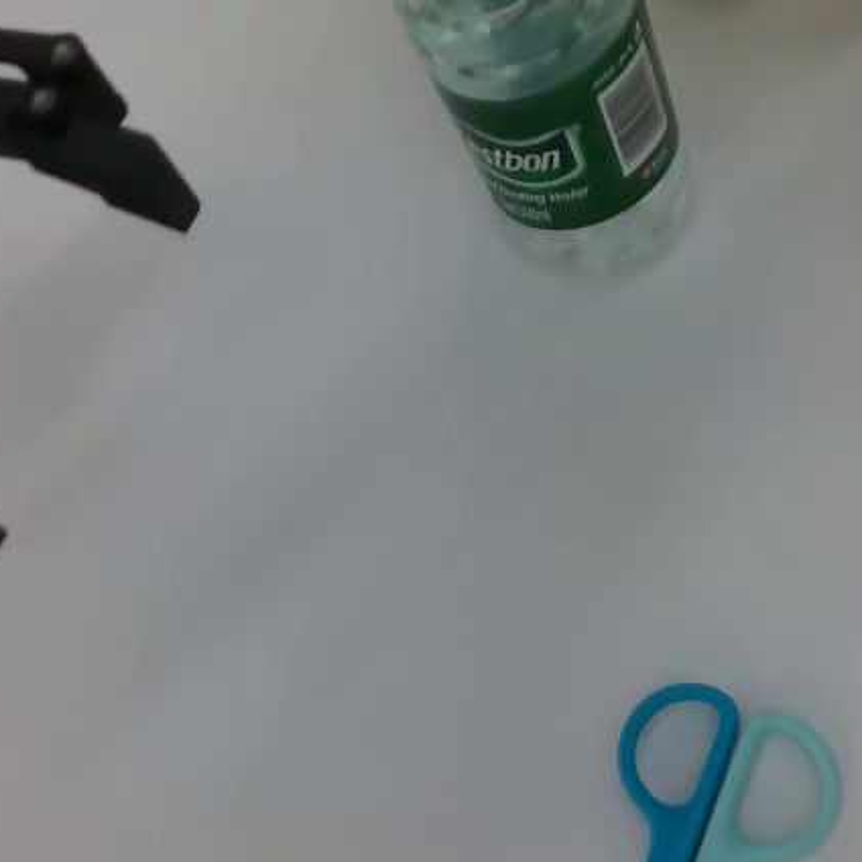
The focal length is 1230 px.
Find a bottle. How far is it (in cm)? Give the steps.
Position in the image: (551, 86)
Edge pixels: (467, 146), (665, 91)
Span in pixels = sqrt((665 - 467)^2 + (146 - 91)^2) = 205 px
Physical span: about 5.5 cm
Depth = focal length * physical span / span in pixels = 1230 * 5.5 / 205 = 33.0 cm
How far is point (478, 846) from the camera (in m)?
0.309
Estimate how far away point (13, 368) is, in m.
0.436
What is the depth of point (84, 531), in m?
0.393
